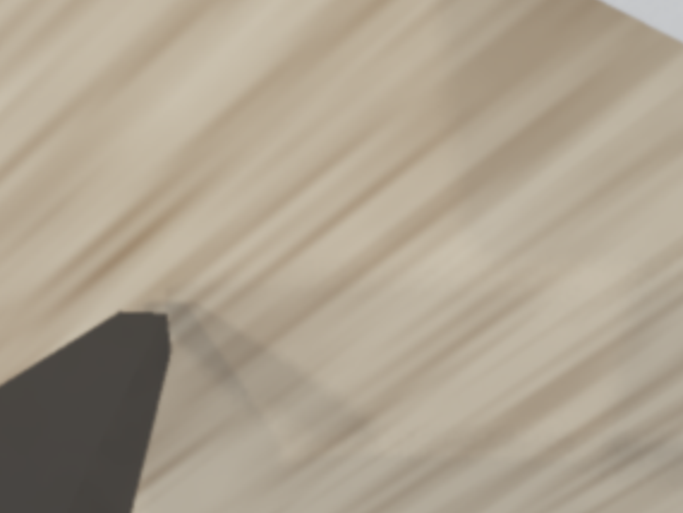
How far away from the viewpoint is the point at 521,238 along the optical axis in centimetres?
14.8

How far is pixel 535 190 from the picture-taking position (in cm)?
14.4

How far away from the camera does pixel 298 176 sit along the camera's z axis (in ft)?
0.47

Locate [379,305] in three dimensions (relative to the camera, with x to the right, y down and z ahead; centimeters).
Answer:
(0.5, 0.6, 15.5)

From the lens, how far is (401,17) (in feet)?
0.43

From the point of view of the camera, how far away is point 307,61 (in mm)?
136

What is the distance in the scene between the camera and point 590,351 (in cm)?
15.8

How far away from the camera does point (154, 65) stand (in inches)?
5.38

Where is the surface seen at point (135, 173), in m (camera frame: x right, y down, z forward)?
(-0.025, -0.010, 0.145)

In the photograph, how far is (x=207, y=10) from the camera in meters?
0.13

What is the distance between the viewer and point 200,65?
136 millimetres

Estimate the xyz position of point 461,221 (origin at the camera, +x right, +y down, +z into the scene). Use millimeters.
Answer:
(15, -4, 147)
